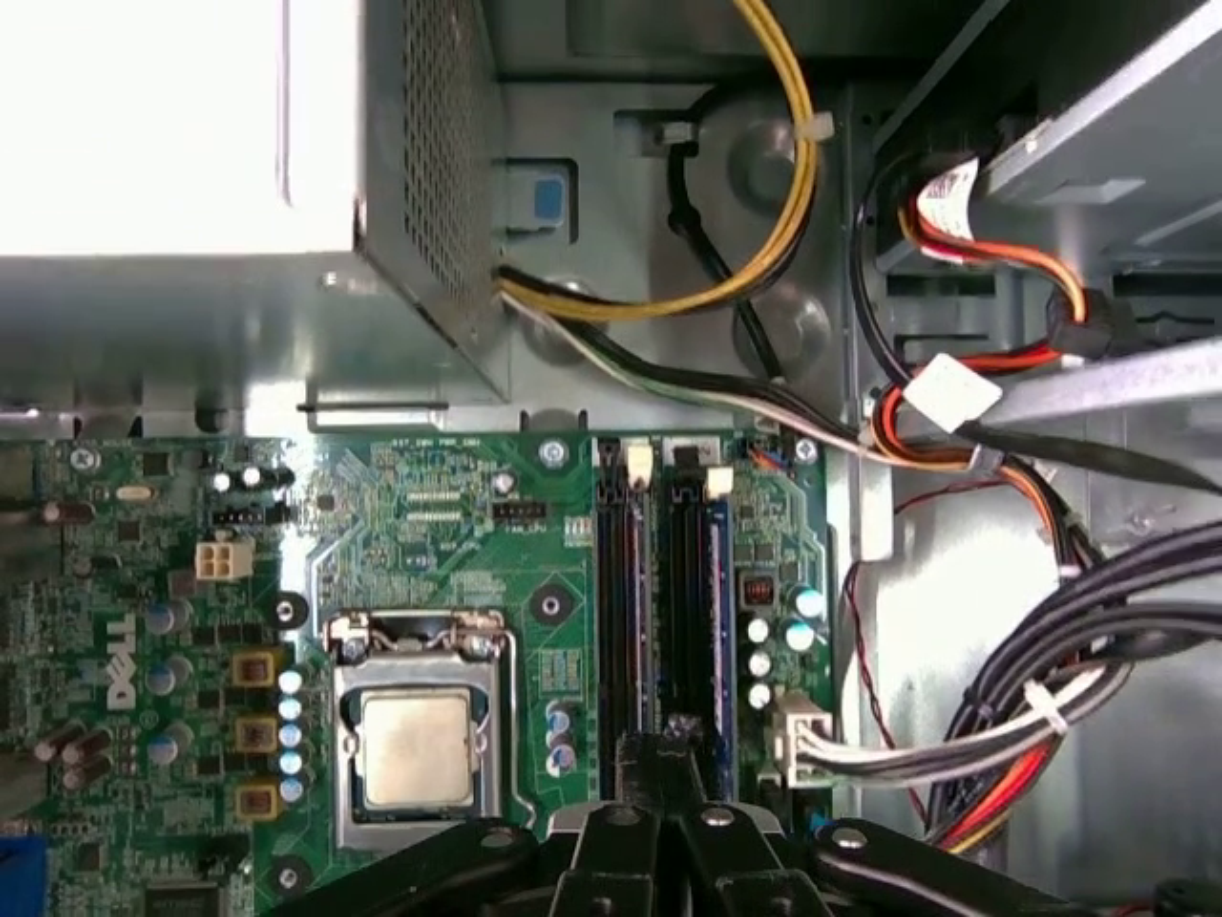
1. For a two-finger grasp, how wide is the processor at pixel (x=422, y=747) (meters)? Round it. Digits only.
0.03
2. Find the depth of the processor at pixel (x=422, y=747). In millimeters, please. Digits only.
208
